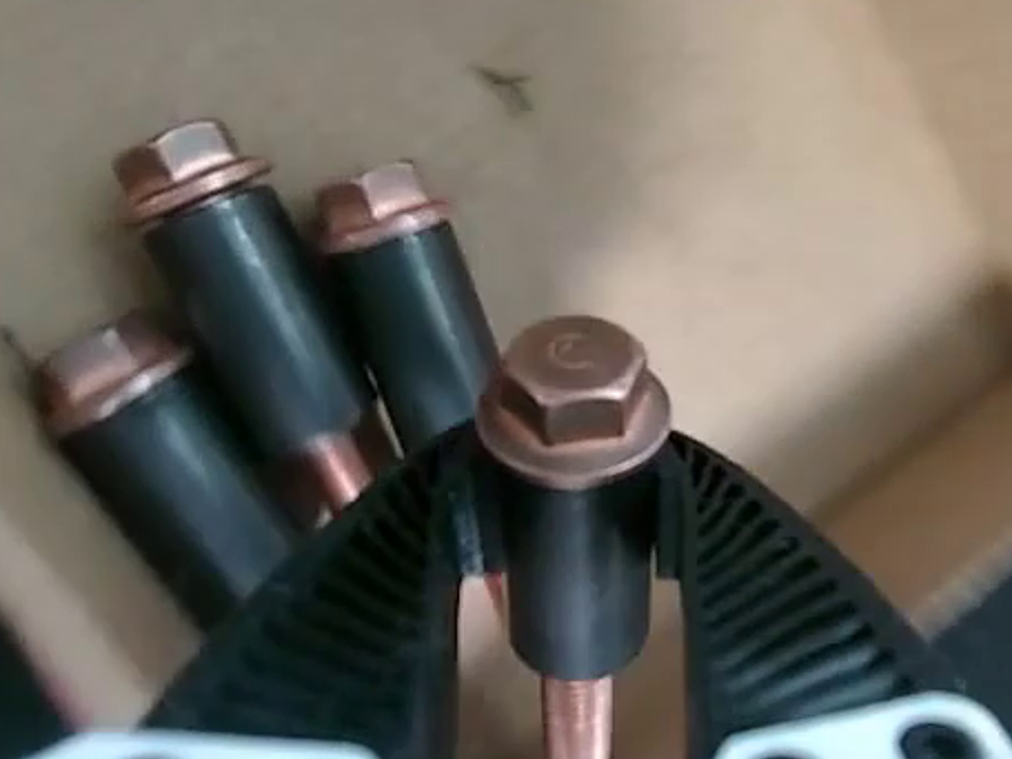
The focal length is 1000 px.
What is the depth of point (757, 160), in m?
0.18
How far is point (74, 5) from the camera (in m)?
0.15
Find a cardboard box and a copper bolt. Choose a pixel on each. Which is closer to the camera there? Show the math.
Cardboard box: at (840, 143), depth ≈ 18.9 cm
Copper bolt: at (189, 165), depth ≈ 14.4 cm
Compare the depths: 14.4 < 18.9
Closer to the camera: copper bolt
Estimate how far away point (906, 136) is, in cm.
19.4
